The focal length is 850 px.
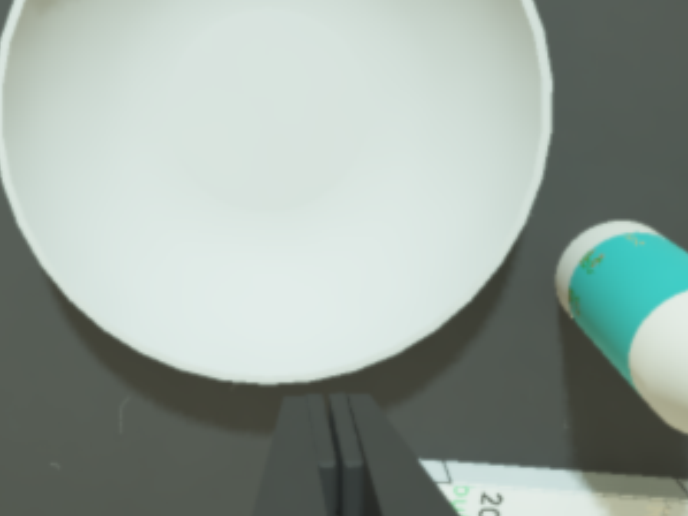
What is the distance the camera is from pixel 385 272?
0.335 m

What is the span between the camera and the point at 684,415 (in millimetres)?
274

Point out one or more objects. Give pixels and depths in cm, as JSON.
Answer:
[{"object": "bowl", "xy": [272, 104], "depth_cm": 32.5}]

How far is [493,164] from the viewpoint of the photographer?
317 millimetres

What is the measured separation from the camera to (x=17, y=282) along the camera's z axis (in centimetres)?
34.2

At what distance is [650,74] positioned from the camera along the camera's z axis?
1.114 feet

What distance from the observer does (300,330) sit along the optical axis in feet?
1.089
